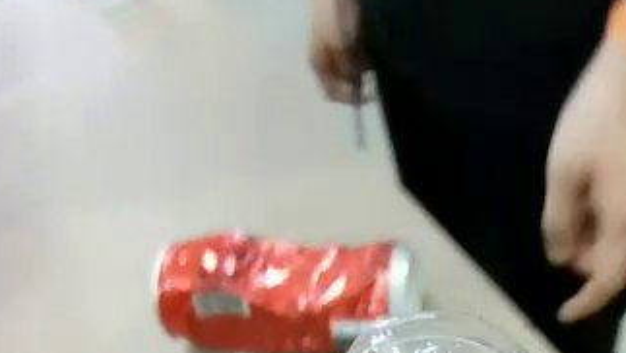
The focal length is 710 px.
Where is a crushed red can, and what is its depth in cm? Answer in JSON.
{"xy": [235, 291], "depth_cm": 32.7}
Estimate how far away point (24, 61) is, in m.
0.670
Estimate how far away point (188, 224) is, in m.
0.433
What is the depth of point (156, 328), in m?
0.375
